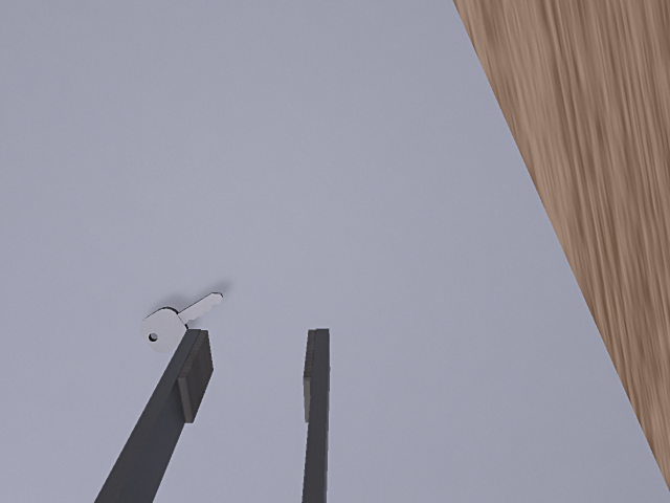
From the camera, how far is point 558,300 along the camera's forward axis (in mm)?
232

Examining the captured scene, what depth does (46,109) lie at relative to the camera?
0.191 meters

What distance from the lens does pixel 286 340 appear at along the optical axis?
0.218m

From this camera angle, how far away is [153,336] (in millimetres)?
210

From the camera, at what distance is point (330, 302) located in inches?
8.58

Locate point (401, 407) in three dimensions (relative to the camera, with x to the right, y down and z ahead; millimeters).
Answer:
(33, 78, 231)

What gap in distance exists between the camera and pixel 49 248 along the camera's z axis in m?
0.199

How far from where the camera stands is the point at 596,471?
25.0 cm

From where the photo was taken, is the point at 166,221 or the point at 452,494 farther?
the point at 452,494

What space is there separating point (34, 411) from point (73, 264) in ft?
0.232

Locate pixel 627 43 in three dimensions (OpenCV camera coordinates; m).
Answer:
(0.138, -0.098, 0.217)

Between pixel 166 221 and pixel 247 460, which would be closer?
pixel 166 221

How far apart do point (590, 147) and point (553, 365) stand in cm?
11.0

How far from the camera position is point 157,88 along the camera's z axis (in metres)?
0.195

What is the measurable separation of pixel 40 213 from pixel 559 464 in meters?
0.283

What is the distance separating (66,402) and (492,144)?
0.755 feet
